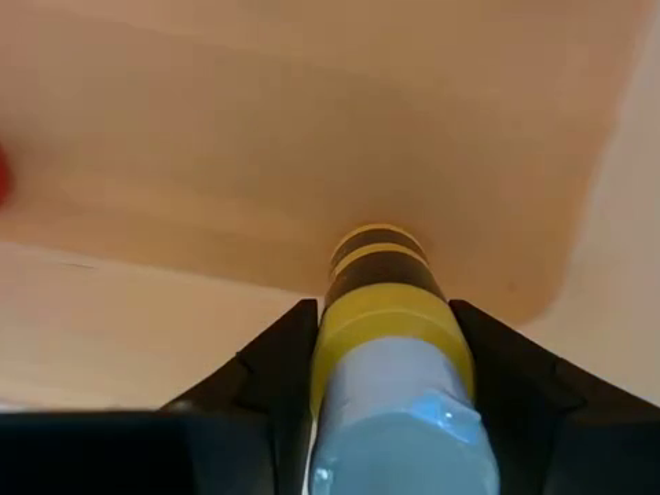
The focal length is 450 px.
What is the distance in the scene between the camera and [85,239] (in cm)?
16.2

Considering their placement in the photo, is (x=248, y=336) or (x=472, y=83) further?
(x=248, y=336)

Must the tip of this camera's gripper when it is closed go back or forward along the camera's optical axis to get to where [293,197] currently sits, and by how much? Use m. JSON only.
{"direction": "forward", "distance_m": 0.042}

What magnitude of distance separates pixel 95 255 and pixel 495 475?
152mm

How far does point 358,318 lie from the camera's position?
0.082 m

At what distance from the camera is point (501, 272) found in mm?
153

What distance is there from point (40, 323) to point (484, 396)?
0.169m

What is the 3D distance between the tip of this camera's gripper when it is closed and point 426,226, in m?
0.052

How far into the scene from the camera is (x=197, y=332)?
6.73 inches

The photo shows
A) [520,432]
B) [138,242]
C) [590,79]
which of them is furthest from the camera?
[138,242]

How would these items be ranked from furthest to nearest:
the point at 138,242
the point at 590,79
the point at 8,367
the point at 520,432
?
1. the point at 8,367
2. the point at 138,242
3. the point at 590,79
4. the point at 520,432

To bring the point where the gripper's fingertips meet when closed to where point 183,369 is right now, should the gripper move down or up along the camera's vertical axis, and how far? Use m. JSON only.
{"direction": "down", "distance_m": 0.030}

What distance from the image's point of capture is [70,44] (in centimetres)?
14.1

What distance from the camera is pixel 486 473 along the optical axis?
0.196 feet

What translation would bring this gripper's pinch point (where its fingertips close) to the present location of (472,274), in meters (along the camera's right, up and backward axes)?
(0.036, 0.008, -0.046)

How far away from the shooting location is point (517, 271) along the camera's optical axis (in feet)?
0.501

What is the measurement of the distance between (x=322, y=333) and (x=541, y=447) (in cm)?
4.0

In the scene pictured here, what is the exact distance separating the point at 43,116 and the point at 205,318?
0.285 ft

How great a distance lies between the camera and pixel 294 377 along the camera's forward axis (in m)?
0.073

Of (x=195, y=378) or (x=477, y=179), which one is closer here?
(x=477, y=179)

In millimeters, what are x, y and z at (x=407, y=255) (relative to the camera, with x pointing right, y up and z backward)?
(20, -2, -117)

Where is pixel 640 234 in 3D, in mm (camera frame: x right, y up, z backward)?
(104, 4, -145)

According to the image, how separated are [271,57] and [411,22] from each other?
0.043m

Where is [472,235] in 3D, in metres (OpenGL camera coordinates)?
(0.048, 0.004, -0.150)

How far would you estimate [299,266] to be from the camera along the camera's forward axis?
0.159 meters

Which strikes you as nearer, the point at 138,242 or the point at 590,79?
the point at 590,79

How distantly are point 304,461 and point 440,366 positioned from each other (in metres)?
0.033
